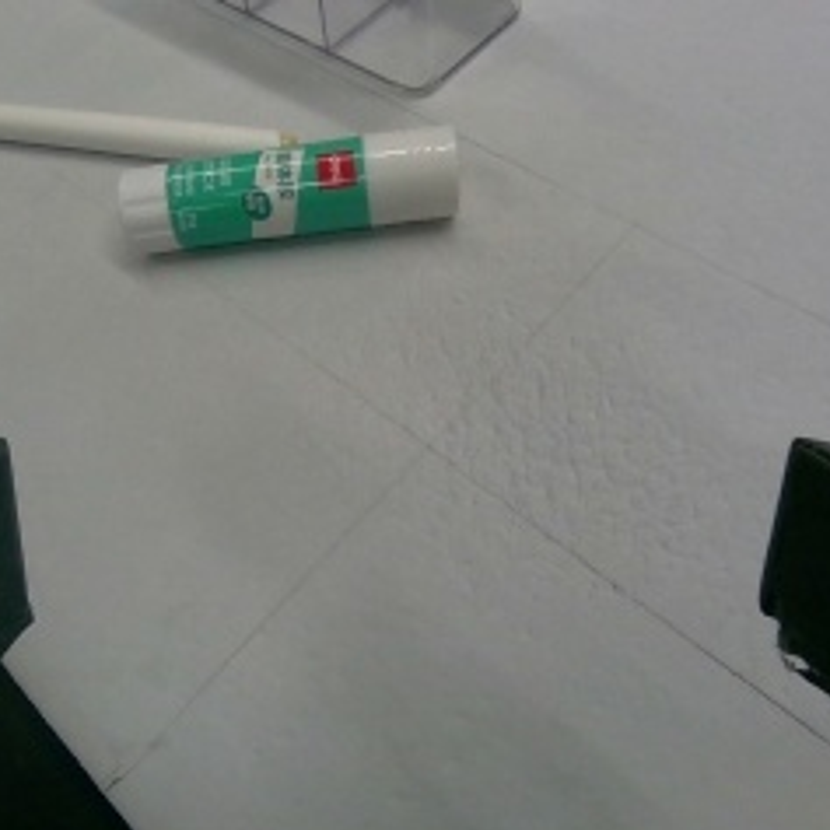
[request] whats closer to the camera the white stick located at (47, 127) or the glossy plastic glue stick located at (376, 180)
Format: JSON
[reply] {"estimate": "glossy plastic glue stick"}
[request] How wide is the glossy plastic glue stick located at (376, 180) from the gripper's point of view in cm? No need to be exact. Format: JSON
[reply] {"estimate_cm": 2}
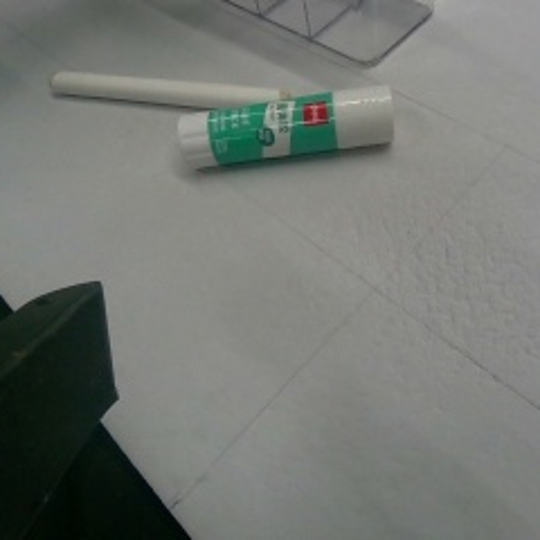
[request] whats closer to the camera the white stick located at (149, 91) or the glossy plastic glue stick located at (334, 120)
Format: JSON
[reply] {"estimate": "glossy plastic glue stick"}
